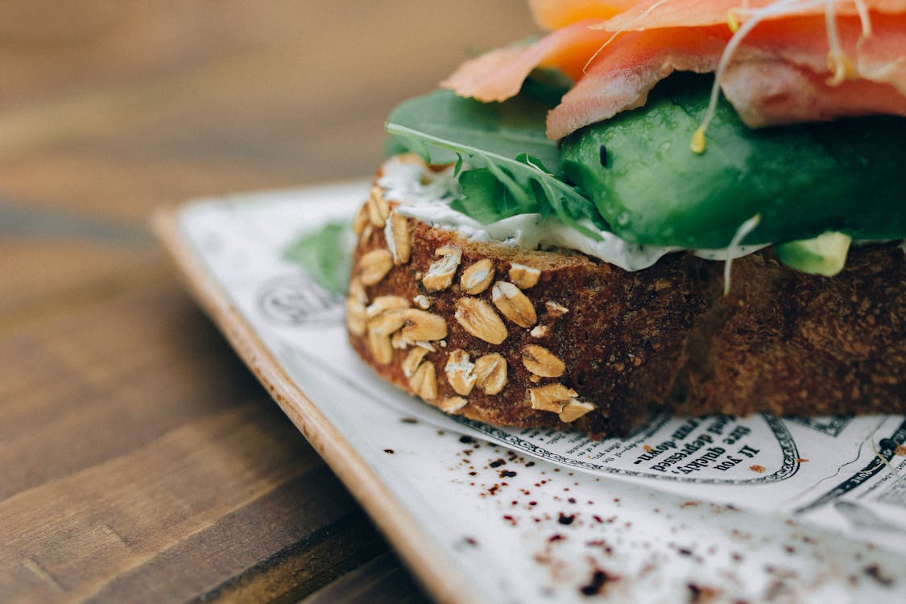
(1) How far is the leafy green at (493, 155) from me, looking through this camera? No need to be exact. Tell me briefly.
Solution: 194 mm or so.
(2) The spot at (370, 399): more than 100 mm from the lens or not? Return a boolean.
Solution: true
(3) What's the depth of the spot at (605, 390) in this frame? No need to be exact. Answer in a sentence.
Solution: I'd estimate 201 mm.
(4) does the spot at (142, 413) sit further than 500 mm away from the lens
Return a boolean.
Solution: false
(5) distance from camera to the spot at (117, 344)? No need to be exact. Tell me briefly.
Solution: Depth: 244 mm.
(6) How far would I have to move to get from the leafy green at (493, 155) to the spot at (142, 413) in a straight line? No need to be exact. Answer in a sentence.
Solution: They're about 76 mm apart.
